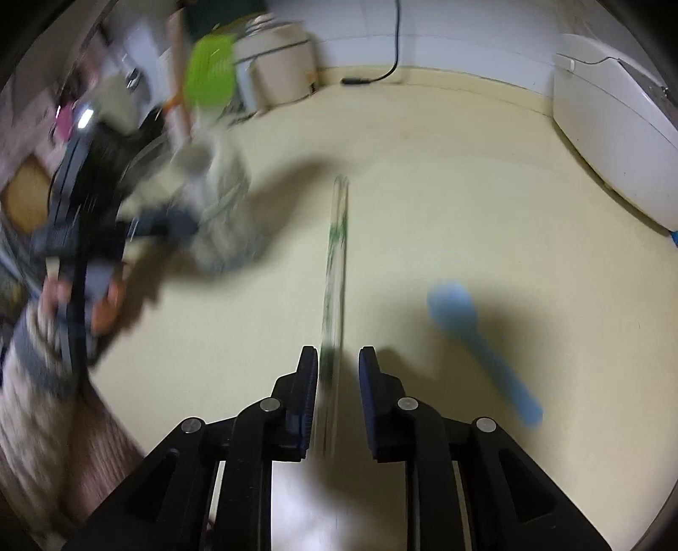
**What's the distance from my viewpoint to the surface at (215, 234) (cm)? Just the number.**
16

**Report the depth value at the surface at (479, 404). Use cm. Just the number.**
12

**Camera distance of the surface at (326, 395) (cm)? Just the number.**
14

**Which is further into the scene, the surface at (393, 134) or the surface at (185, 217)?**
surface at (393, 134)

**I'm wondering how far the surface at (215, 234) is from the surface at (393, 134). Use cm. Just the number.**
27

